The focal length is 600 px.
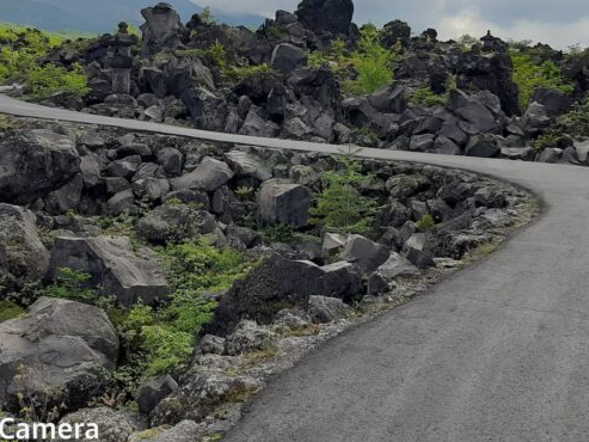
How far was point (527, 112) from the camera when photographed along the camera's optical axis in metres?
28.9

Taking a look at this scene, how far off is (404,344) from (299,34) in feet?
195

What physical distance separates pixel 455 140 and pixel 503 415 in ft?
73.4

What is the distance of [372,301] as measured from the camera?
7.77 metres

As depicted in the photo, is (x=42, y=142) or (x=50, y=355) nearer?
(x=50, y=355)

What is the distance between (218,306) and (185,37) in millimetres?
46080

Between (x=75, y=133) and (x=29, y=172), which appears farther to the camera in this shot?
(x=75, y=133)

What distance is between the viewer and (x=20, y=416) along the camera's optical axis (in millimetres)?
6991

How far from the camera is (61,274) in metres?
10.5

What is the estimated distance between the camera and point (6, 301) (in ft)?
32.4

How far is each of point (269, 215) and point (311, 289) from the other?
342 inches

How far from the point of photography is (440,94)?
3551 centimetres

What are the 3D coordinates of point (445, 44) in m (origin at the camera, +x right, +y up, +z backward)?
(15.86, 18.71, -63.47)

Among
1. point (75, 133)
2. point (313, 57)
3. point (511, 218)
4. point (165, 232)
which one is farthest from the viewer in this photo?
point (313, 57)

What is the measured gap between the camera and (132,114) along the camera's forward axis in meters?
29.4

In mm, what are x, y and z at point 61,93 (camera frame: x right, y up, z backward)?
(-12184, 6638, -29907)

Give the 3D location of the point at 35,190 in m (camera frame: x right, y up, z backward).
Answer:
(-7.12, 0.83, -15.85)

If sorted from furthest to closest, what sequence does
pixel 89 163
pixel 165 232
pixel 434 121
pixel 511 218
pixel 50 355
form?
pixel 434 121, pixel 89 163, pixel 165 232, pixel 511 218, pixel 50 355

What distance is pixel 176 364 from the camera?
7.75 metres

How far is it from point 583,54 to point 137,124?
41.7m

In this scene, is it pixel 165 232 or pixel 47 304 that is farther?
pixel 165 232

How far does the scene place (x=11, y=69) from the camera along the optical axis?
45.7 meters

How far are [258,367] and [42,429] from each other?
217 cm
